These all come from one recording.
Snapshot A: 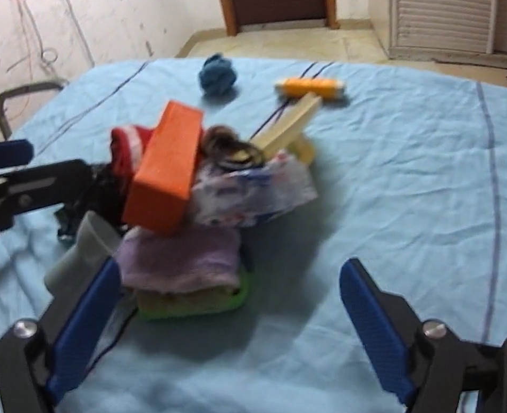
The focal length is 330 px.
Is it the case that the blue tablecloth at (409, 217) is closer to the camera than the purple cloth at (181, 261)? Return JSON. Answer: {"estimate": false}
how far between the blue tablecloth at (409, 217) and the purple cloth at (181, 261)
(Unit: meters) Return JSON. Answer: {"estimate_m": 0.12}
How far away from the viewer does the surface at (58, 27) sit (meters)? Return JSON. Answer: {"estimate_m": 1.04}
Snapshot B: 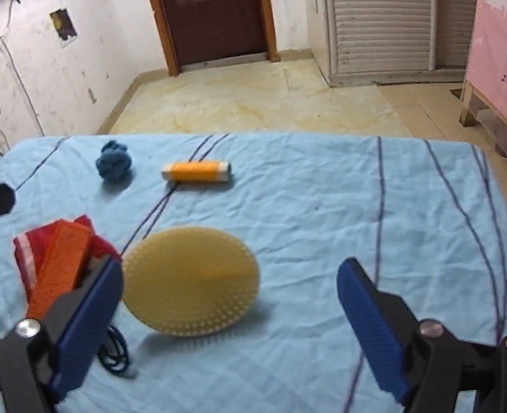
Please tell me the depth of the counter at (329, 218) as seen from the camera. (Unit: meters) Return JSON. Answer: {"estimate_m": 0.22}
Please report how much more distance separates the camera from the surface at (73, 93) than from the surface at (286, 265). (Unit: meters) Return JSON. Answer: {"estimate_m": 1.37}
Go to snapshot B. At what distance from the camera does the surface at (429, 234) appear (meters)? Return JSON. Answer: {"estimate_m": 0.20}
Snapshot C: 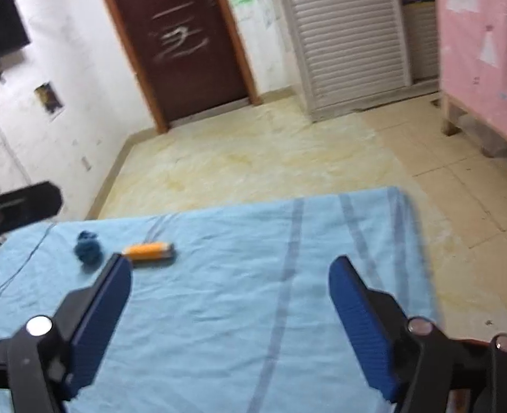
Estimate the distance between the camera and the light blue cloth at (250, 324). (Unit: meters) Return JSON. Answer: {"estimate_m": 0.24}
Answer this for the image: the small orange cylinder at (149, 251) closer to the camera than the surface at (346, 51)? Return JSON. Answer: {"estimate": true}
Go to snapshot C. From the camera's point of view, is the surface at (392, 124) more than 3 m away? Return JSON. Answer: {"estimate": false}
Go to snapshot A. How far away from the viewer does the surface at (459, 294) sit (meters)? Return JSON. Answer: {"estimate_m": 0.13}
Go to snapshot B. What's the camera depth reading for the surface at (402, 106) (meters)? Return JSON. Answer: {"estimate_m": 1.74}
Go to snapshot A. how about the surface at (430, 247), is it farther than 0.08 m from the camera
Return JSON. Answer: {"estimate": true}
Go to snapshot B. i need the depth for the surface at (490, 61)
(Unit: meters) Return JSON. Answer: {"estimate_m": 1.13}
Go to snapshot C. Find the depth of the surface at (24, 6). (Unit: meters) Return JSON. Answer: {"estimate_m": 1.36}
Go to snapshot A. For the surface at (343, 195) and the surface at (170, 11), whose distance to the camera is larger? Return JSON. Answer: {"estimate": "surface at (170, 11)"}
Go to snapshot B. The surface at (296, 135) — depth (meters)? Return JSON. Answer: {"estimate_m": 0.29}
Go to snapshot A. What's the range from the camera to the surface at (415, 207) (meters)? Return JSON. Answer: {"estimate_m": 0.17}
